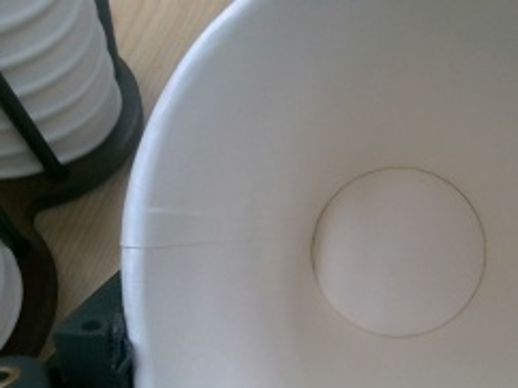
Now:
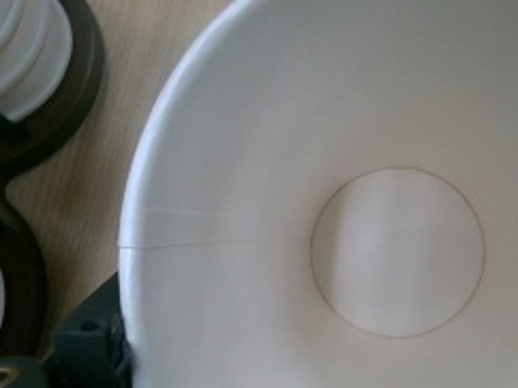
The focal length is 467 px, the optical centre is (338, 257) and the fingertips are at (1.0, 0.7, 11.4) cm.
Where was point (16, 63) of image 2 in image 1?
[79, 117]
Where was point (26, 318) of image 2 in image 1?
[36, 328]
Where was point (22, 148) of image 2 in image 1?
[61, 186]
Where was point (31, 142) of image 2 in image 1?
[69, 182]
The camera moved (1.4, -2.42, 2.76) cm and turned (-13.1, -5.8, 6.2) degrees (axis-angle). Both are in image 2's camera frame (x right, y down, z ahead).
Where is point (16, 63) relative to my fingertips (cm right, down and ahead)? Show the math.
Same point in image 1: (79, 117)
Lens distortion: small
With the camera's turn undone = (79, 117) rotated by (13.1, 5.8, -6.2) degrees = (98, 30)
Shift in x = 98 - 16 = 82 px
Pixels from centre = 98 - 338 = -240 px
Depth = (focal length * move right - pixels from centre * move ahead) / shift = (467 * 1.4 - (-240) * 2.76) / 82 = (653.8 - (-662.4)) / 82 = 1316.2 / 82 = 16.1 cm
Right of the camera ~ -11.3 cm
Down from the camera ~ -6.8 cm
From the fingertips = (right, down, depth) - fingertips = (-11.3, -6.8, 16.1) - (1.0, 0.7, 11.4) = (-12.3, -7.5, 4.7) cm
Between the fingers? no
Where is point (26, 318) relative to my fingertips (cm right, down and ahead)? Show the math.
Same point in image 1: (36, 328)
Lens distortion: small
With the camera's turn undone = (36, 328) rotated by (13.1, 5.8, -6.2) degrees = (106, 247)
Shift in x = 106 - 26 = 80 px
Pixels from centre = 106 - 338 = -232 px
Depth = (focal length * move right - pixels from centre * move ahead) / shift = (467 * 1.4 - (-232) * 2.76) / 80 = (653.8 - (-640.32)) / 80 = 1294.12 / 80 = 16.2 cm
Right of the camera = (x - centre x) * depth / focal length = (26 - 338) * 16.2 / 467 = -10.8 cm
Down from the camera = (y - centre y) * depth / focal length = (318 - 257) * 16.2 / 467 = 2.1 cm
From the fingertips = (right, down, depth) - fingertips = (-10.8, 2.1, 16.2) - (1.0, 0.7, 11.4) = (-11.8, 1.4, 4.8) cm
Between the fingers? no
